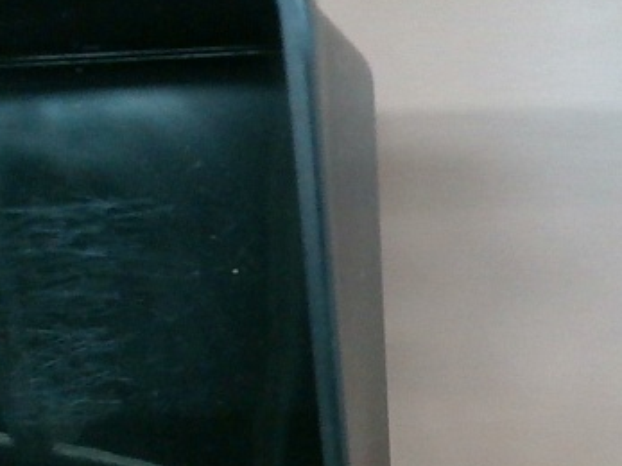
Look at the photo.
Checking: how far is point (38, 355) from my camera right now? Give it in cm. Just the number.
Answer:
24.7
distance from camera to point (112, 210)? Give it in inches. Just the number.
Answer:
9.1
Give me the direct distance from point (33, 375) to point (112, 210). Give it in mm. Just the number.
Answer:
67
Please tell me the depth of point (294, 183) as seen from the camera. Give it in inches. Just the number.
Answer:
8.5
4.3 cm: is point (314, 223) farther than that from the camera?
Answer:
Yes
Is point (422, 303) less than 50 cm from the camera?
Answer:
Yes
